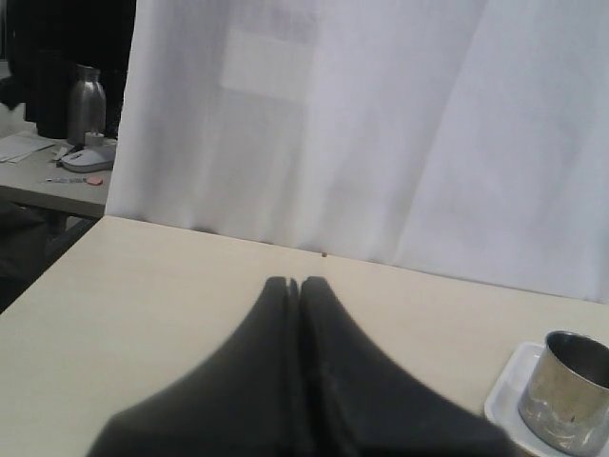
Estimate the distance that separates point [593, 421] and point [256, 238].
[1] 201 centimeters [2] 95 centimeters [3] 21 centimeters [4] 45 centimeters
[4]
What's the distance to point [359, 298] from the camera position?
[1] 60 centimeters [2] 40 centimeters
[1]
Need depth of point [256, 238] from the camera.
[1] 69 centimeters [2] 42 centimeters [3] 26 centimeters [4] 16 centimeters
[1]
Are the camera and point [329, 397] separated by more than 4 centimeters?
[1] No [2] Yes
[2]
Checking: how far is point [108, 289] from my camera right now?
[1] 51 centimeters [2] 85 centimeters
[1]
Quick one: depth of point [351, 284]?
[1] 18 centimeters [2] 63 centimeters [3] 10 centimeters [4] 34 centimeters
[2]
